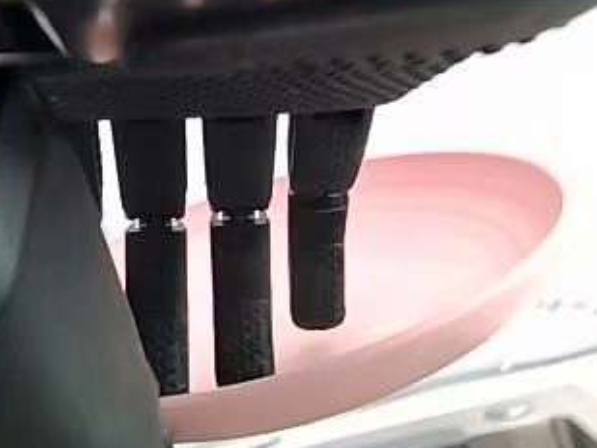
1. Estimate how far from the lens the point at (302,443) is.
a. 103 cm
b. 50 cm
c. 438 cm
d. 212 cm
b.
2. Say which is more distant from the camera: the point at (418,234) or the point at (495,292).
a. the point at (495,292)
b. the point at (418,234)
b.
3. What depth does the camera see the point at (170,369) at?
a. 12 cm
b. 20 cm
a.
